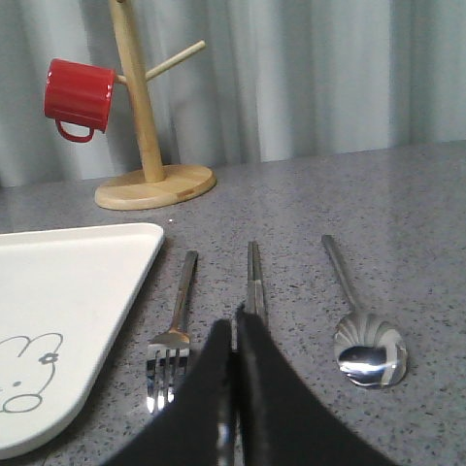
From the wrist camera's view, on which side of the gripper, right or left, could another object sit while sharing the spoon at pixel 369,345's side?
right
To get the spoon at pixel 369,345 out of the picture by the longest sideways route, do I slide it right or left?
left
